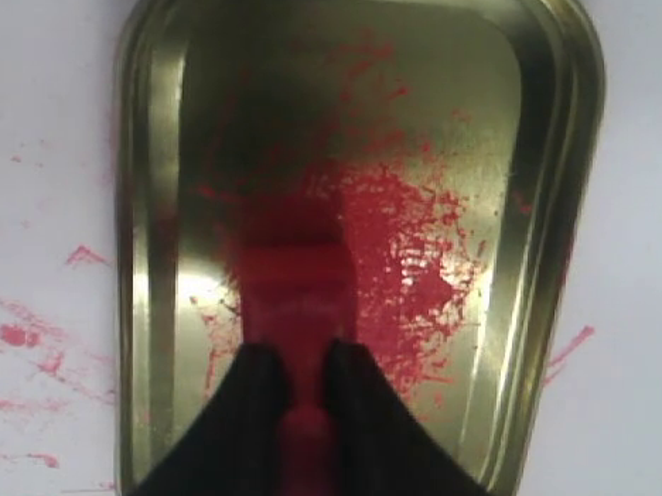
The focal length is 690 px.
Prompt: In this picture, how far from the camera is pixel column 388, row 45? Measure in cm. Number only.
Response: 11.7

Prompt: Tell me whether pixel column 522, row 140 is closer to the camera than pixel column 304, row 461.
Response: No.

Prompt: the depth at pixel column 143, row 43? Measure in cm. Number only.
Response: 11.1

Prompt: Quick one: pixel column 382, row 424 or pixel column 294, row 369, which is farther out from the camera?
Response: pixel column 294, row 369

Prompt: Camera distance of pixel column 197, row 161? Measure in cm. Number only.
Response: 12.1

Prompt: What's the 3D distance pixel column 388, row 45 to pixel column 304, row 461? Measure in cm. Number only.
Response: 6.8

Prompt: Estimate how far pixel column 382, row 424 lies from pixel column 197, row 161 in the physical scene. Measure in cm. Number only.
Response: 5.7

